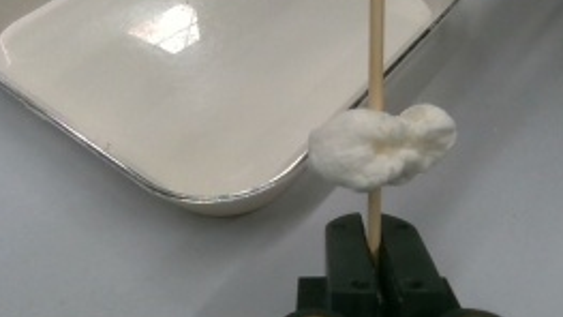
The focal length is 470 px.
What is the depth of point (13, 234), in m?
0.14
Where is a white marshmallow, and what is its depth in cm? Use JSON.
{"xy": [375, 146], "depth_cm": 8.0}
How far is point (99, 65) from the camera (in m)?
0.17
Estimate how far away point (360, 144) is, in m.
0.08
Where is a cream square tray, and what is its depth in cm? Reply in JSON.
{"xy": [185, 65], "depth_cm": 17.3}
